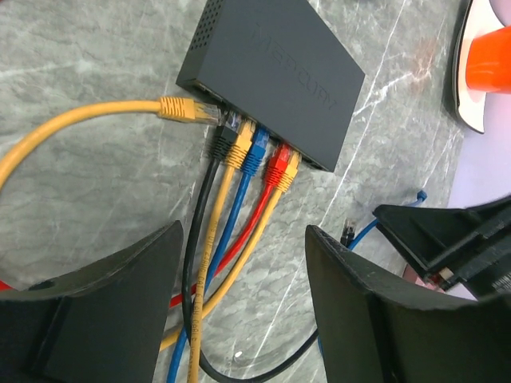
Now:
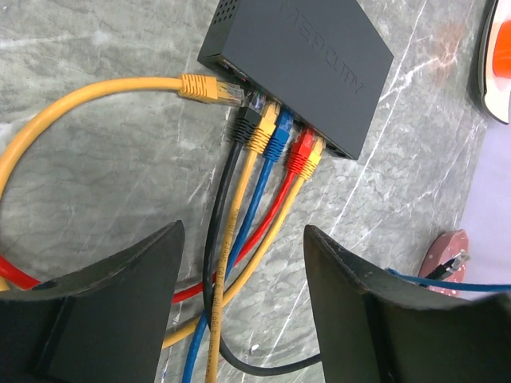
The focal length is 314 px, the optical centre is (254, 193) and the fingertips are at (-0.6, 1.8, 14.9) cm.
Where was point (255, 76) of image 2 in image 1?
[229, 98]
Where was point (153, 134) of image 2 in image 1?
[134, 153]
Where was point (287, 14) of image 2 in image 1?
[260, 40]
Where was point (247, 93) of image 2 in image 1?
[223, 113]
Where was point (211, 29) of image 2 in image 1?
[189, 55]
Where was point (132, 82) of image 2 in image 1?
[113, 106]
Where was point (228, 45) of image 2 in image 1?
[203, 71]
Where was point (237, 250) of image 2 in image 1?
[217, 260]
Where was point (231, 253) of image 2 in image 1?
[211, 263]
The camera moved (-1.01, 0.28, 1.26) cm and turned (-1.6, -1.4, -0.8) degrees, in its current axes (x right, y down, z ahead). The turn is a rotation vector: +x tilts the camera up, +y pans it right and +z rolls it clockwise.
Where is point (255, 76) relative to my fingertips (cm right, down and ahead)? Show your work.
Match in image 1: (229, 98)
Lens distortion: small
With the camera's turn undone = (229, 98) rotated by (1.6, 1.4, 0.8) degrees = (238, 88)
Parallax in x = 238 − 255 = -17 px
Pixels from centre = 238 − 254 = -16 px
Depth = (focal length × move right − pixels from centre × move ahead) / parallax = (314 × (-1.01) − (-16) × 1.26) / (-17) = (-317.14 − (-20.16)) / (-17) = -296.98 / (-17) = 17.5 cm
Right of the camera = (x − centre x) × depth / focal length = (255 − 254) × 17.5 / 314 = 0.1 cm
Down from the camera = (y − centre y) × depth / focal length = (76 − 193) × 17.5 / 314 = -6.5 cm
From the fingertips = (right, down, depth) − fingertips = (0.1, -6.5, 17.5) − (-0.6, 1.8, 14.9) = (0.7, -8.3, 2.6) cm
Between the fingers? no
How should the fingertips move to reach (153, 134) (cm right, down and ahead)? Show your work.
Match in image 1: (134, 153)
Lens distortion: small
With the camera's turn undone = (134, 153) rotated by (1.6, 1.4, 0.8) degrees = (143, 143)
Parallax in x = 143 − 153 = -10 px
Pixels from centre = 143 − 254 = -111 px
Depth = (focal length × move right − pixels from centre × move ahead) / parallax = (314 × (-1.01) − (-111) × 1.26) / (-10) = (-317.14 − (-139.86)) / (-10) = -177.28 / (-10) = 17.7 cm
Right of the camera = (x − centre x) × depth / focal length = (153 − 254) × 17.7 / 314 = -5.7 cm
Down from the camera = (y − centre y) × depth / focal length = (134 − 193) × 17.7 / 314 = -3.3 cm
From the fingertips = (right, down, depth) − fingertips = (-5.7, -3.3, 17.7) − (-0.6, 1.8, 14.9) = (-5.1, -5.1, 2.8) cm
Between the fingers? no
